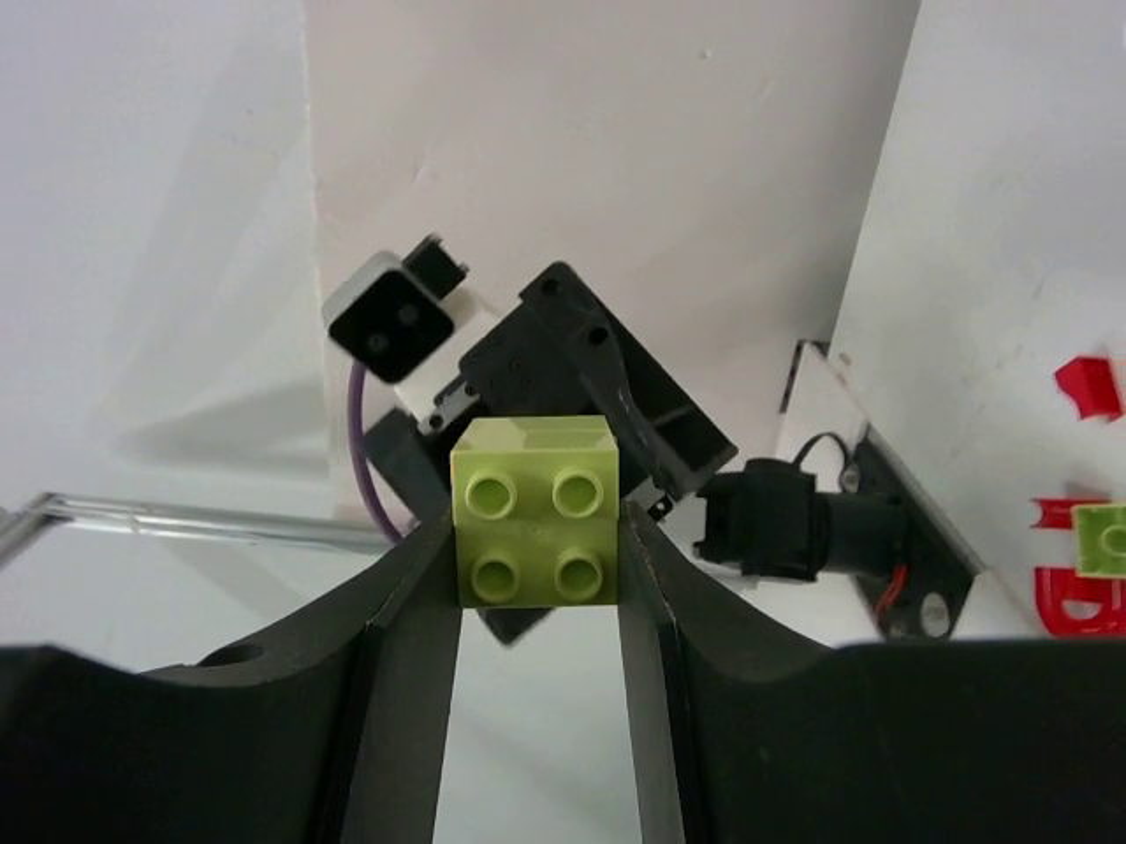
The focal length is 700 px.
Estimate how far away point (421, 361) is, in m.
0.302
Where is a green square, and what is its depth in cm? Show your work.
Pixel: (533, 479)
Edge pixels: (453, 512), (618, 512)
Size in the image = 618 - 453 = 165 px
True size: about 3.2 cm
Depth = focal length * true size / size in the image = 700 * 3.2 / 165 = 13.6 cm
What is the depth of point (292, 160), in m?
0.753
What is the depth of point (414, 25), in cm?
64.4
